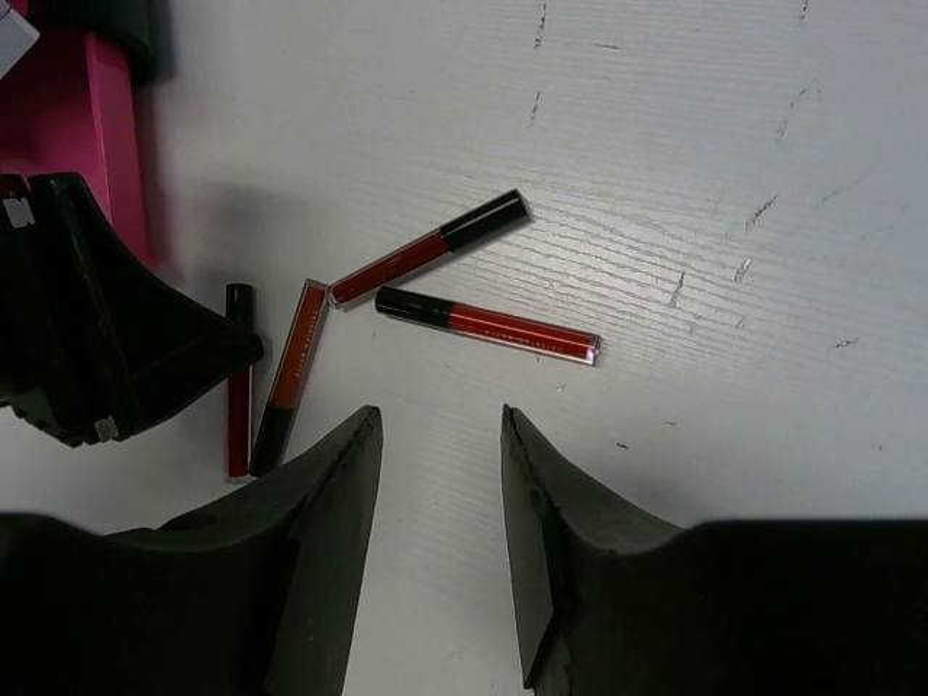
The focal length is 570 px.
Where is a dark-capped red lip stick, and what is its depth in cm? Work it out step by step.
Pixel: (503, 213)
Opposite edges: (331, 299), (524, 203)
Span in pixels = √((524 - 331)² + (299 - 203)²) = 216 px
Physical span ≈ 10.3 cm
Distance = focal length · physical span / span in pixels = 570 · 10.3 / 216 = 27.2 cm
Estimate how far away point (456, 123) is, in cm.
26.6
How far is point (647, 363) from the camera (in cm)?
23.6
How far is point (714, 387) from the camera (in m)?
0.23
